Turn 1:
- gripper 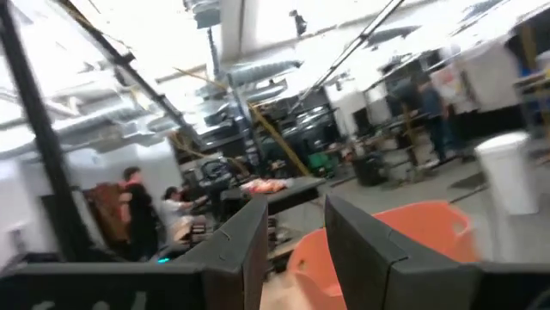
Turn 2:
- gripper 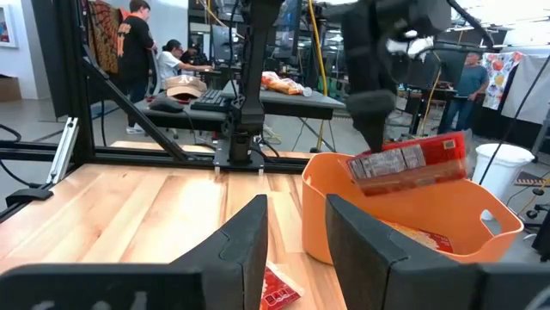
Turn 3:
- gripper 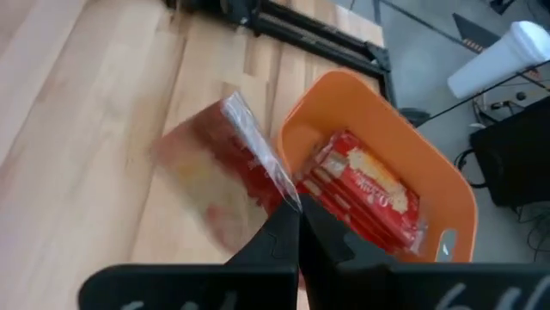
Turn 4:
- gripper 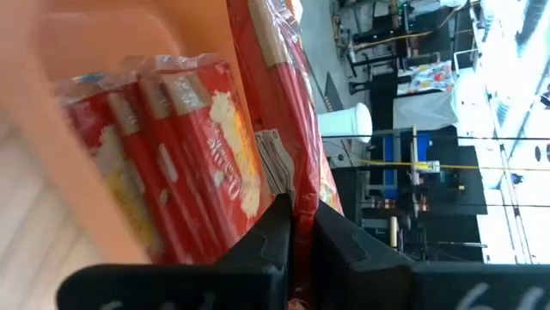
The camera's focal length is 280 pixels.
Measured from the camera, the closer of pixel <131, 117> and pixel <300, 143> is pixel <300, 143>.
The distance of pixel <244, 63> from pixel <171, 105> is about 0.1 meters.
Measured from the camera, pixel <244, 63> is 0.1 meters away.
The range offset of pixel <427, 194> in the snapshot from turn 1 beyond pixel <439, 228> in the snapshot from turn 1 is 2.9 meters.
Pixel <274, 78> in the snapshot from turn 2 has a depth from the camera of 1.2 meters.
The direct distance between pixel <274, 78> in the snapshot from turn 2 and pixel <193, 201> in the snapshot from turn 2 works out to 0.8 meters.
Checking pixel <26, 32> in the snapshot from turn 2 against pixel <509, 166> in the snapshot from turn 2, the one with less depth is pixel <509, 166> in the snapshot from turn 2.
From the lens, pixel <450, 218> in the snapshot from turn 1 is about 0.5 meters away.
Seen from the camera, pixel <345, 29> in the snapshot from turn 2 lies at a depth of 0.4 meters.
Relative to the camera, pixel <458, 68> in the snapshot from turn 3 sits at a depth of 2.6 meters.
